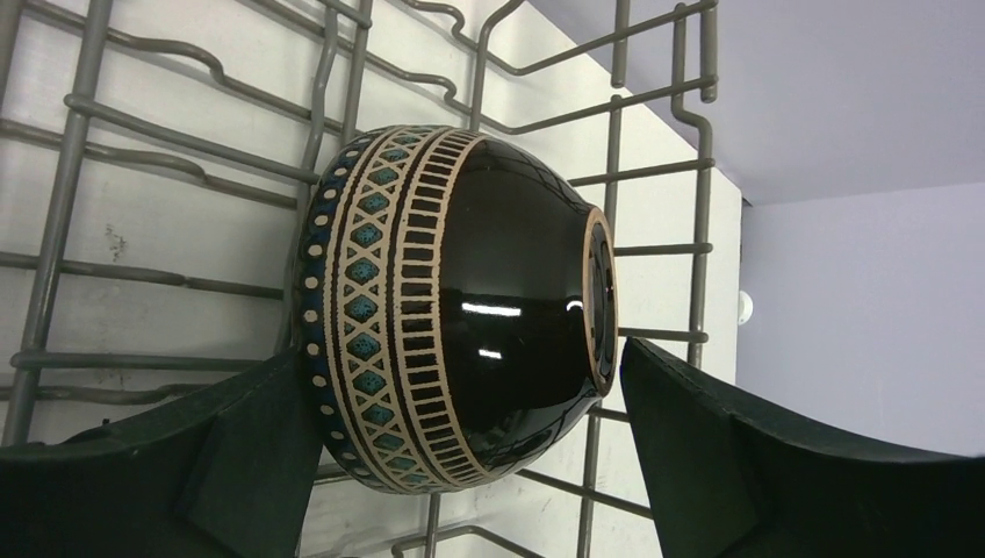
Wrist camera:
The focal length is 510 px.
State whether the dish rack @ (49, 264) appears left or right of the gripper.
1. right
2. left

2. left

